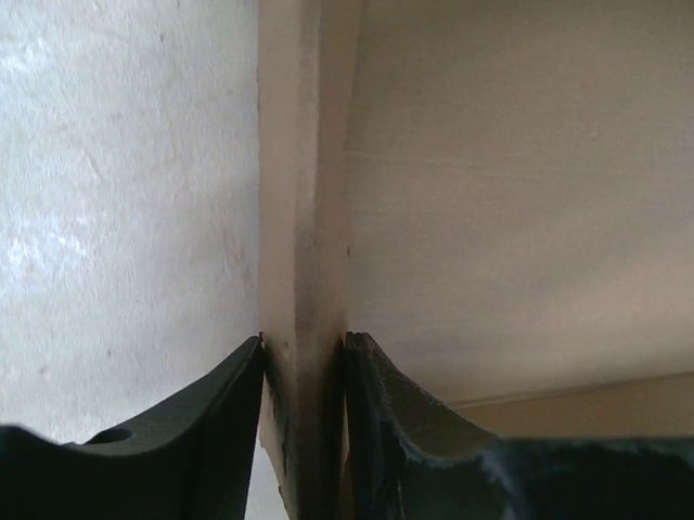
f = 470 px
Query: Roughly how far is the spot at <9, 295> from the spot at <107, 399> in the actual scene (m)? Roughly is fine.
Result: about 0.05 metres
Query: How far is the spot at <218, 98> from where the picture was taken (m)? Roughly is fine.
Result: about 0.16 metres
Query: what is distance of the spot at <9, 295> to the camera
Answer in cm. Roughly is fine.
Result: about 15 centimetres
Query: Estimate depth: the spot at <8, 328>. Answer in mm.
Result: about 152 millimetres
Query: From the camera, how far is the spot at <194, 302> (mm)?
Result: about 170 millimetres
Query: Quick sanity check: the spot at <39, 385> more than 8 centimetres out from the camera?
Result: yes
